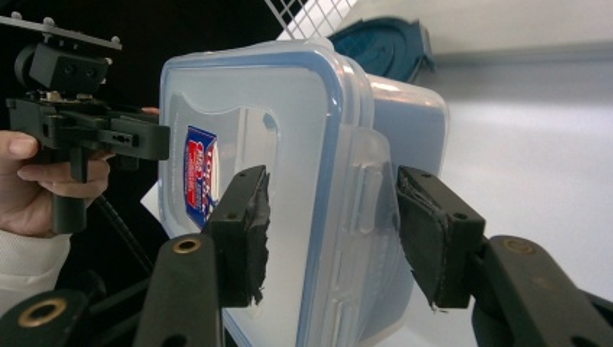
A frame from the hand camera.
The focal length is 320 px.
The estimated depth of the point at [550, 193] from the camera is 19.3 centimetres.
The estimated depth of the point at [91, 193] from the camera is 26.0 centimetres.
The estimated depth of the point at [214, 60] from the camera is 17.2 centimetres.
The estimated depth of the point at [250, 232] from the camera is 7.2 centimetres.
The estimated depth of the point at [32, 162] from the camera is 22.9 centimetres.
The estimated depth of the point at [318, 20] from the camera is 52.8 centimetres.
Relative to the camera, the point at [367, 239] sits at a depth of 9.4 centimetres.
